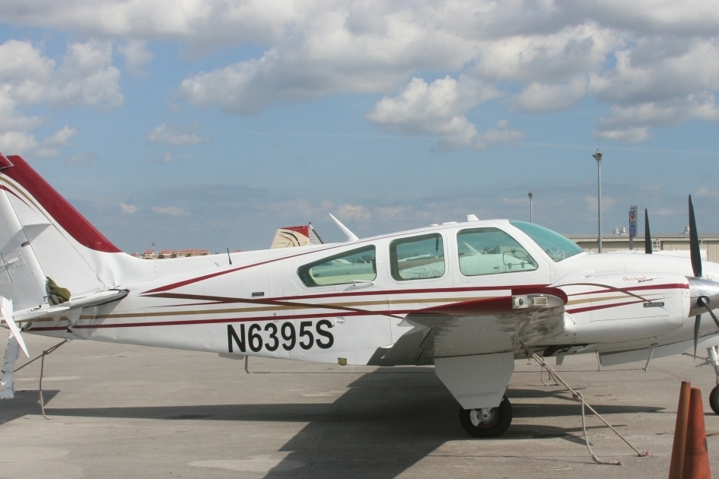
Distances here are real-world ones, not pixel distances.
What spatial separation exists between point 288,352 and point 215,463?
4.72 feet

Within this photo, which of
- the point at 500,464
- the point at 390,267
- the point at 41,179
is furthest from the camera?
the point at 41,179

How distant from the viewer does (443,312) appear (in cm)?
534

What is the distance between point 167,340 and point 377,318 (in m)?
2.45

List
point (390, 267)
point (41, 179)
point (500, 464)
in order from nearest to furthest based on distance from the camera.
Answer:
1. point (500, 464)
2. point (390, 267)
3. point (41, 179)

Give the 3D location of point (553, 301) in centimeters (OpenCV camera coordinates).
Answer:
(141, 45, 500)

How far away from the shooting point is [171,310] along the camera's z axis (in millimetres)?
7898

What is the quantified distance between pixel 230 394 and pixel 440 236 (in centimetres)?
466

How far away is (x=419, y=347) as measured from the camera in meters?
6.63

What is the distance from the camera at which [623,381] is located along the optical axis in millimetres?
10244

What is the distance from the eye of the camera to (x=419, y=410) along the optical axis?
28.3 feet

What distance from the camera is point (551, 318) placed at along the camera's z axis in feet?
18.6

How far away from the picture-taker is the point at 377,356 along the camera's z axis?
6766mm

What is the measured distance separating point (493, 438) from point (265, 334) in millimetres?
2622

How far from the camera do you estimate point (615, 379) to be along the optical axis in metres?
10.4

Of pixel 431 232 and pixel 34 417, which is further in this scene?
pixel 34 417

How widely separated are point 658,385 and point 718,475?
4.49 m

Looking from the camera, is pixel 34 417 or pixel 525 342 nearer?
pixel 525 342

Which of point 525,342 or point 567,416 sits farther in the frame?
point 567,416

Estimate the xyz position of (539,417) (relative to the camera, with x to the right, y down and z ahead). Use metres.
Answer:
(2.11, 2.08, 8.04)

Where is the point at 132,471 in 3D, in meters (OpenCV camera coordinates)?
(-2.01, 2.06, 6.29)

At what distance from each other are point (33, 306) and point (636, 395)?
24.9 feet

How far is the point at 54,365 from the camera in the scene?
44.9ft
